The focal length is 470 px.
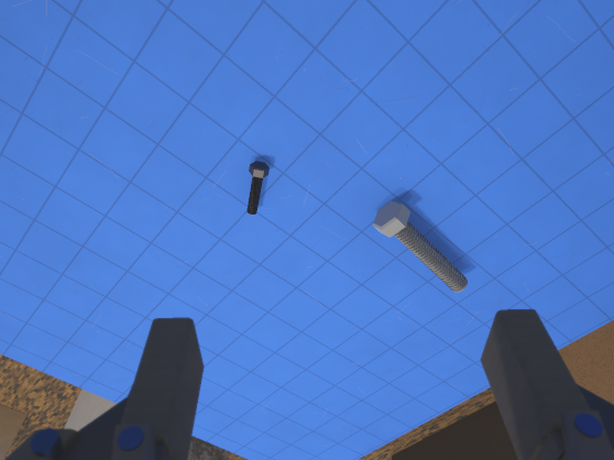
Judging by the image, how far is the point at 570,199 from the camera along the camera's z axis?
364 millimetres

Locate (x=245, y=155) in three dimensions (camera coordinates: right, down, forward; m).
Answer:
(-0.044, -0.053, 0.344)

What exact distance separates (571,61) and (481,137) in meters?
0.07

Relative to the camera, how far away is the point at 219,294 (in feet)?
1.40

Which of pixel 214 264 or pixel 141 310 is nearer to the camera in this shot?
pixel 214 264

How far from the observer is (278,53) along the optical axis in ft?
0.99

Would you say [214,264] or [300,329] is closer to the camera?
[214,264]

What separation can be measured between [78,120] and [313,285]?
0.22 m

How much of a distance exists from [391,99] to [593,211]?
190 mm

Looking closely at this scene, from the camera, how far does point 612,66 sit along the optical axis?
1.001 ft

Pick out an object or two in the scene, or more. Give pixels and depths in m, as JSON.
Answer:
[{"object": "bolt", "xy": [256, 184], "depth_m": 0.346}]

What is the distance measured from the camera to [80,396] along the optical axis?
1927 millimetres

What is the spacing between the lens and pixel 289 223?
37.9 cm

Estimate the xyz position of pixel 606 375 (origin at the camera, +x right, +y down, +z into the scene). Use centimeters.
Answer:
(92.8, 45.2, 145.3)

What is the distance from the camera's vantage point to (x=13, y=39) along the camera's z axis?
0.30m

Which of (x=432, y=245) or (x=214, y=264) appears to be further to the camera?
(x=214, y=264)

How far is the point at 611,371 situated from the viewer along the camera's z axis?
1450mm

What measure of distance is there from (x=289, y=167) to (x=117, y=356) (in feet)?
0.92
